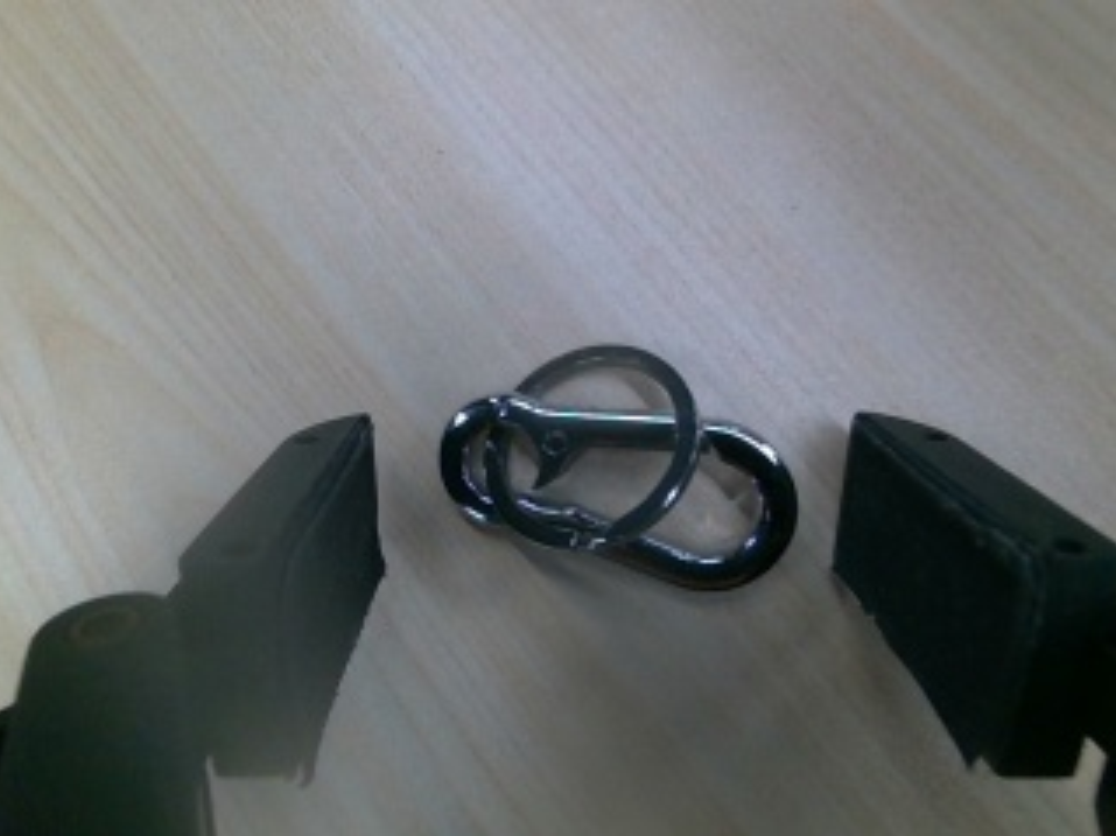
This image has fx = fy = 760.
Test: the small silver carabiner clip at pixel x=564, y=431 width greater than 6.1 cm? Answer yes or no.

No

